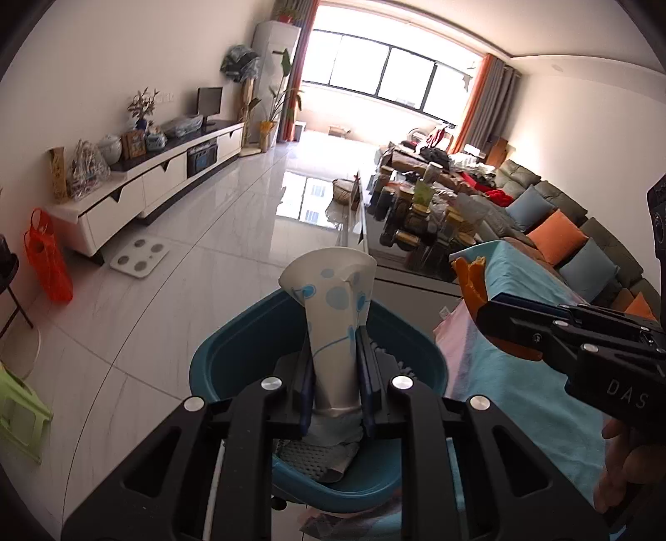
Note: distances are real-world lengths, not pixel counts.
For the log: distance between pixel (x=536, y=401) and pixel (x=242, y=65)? 311.4 cm
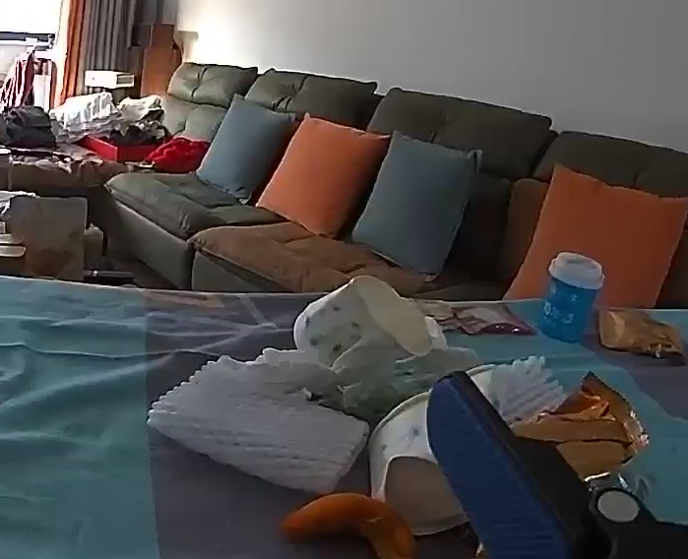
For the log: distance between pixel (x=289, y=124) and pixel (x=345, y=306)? 202.0 cm
